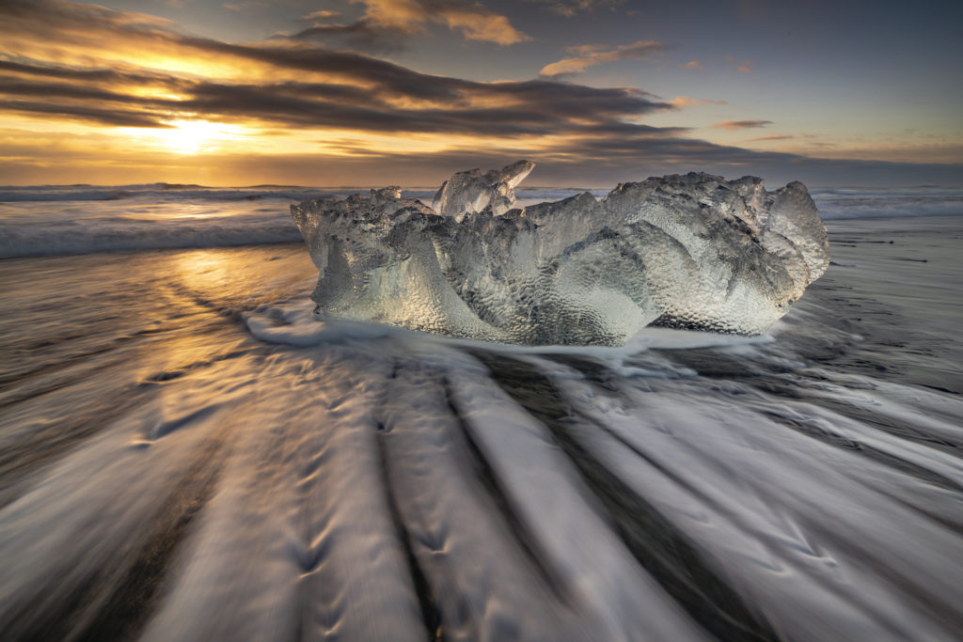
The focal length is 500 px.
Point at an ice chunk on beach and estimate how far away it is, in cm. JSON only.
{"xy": [564, 257], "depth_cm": 202.5}
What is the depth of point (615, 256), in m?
1.97
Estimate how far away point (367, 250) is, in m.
2.17
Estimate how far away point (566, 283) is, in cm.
203.8
